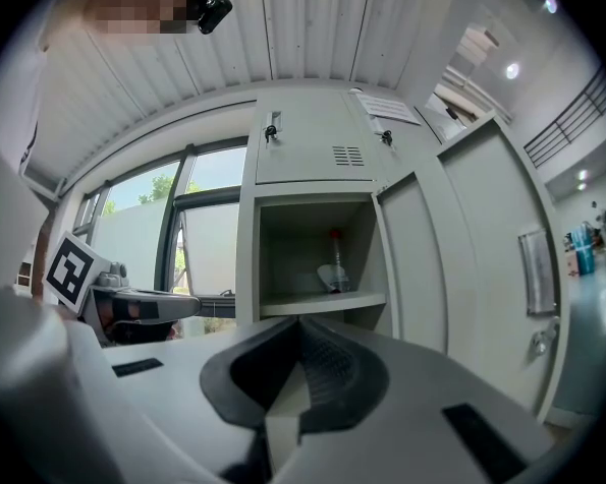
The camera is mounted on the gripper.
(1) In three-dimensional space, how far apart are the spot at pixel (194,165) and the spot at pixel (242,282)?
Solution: 166.1 cm
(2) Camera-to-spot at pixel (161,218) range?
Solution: 107.2 cm
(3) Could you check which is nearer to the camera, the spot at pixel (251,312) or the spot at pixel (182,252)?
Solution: the spot at pixel (251,312)
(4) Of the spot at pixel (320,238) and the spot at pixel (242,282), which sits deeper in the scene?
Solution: the spot at pixel (320,238)
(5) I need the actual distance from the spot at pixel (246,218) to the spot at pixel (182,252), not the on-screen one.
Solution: 122.9 cm
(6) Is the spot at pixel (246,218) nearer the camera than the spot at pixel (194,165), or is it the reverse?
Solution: the spot at pixel (246,218)
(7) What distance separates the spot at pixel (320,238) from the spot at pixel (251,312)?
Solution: 44.5 cm
